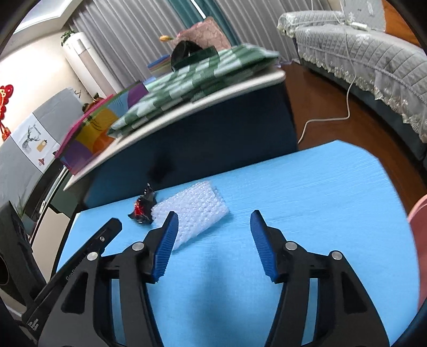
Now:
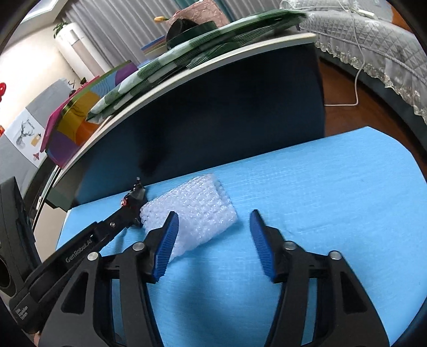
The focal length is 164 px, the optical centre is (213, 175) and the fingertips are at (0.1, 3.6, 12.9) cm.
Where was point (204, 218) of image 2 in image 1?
[204, 211]
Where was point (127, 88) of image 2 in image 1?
[144, 113]
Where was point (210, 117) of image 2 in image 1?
[207, 138]
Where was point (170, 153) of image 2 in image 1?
[177, 165]
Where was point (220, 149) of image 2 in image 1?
[215, 162]
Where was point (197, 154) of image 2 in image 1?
[198, 165]
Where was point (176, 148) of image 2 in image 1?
[181, 160]
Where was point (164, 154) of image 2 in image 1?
[171, 165]
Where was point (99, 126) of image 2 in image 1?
[116, 140]
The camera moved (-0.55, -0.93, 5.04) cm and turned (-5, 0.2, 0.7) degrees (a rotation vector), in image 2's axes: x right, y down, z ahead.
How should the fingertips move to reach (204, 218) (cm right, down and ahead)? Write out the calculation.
Match in image 1: (204, 211)
Lens distortion: small
Without the rotation = (204, 211) rotated by (5, -0.2, -0.7) degrees = (204, 196)
Disparity in y = 196 - 218 = -22 px
Pixels from centre = 196 - 175 = 21 px
Depth = (focal length * move down - pixels from centre * move ahead) / disparity = (164 * (-0.93) - 21 * 5.04) / (-22) = (-152.52 - 105.84) / (-22) = -258.36 / (-22) = 11.7 cm
Right of the camera = (x - centre x) * depth / focal length = (204 - 213) * 11.7 / 164 = -0.6 cm
Down from the camera = (y - centre y) * depth / focal length = (218 - 175) * 11.7 / 164 = 3.1 cm
Offset = (right, down, depth) - fingertips = (-0.6, 3.1, 11.7) - (0.1, 3.6, 12.9) = (-0.7, -0.5, -1.2) cm
Would the fingertips close on that exact spot? yes
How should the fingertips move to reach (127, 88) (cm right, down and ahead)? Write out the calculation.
Match in image 1: (144, 113)
Lens distortion: too large to triangulate
Estimated depth ~ 13.0 cm
Right of the camera ~ -8.5 cm
Down from the camera ~ -8.6 cm
Offset = (right, down, depth) - fingertips = (-8.5, -8.6, 13.0) - (0.1, 3.6, 12.9) = (-8.6, -12.2, 0.1) cm
Would the fingertips close on that exact spot? no
